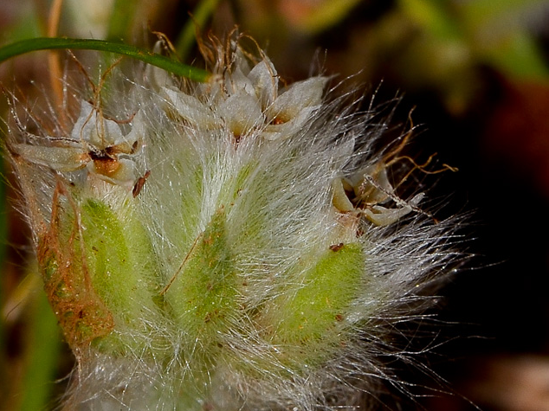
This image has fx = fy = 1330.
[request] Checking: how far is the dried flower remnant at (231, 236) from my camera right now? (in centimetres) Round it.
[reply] 3
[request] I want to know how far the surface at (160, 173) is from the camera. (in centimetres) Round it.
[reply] 3
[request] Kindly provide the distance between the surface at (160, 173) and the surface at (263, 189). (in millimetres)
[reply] 3
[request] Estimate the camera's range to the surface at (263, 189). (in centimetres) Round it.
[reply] 3
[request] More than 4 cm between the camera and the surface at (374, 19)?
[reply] Yes.
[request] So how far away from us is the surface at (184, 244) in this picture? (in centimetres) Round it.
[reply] 3
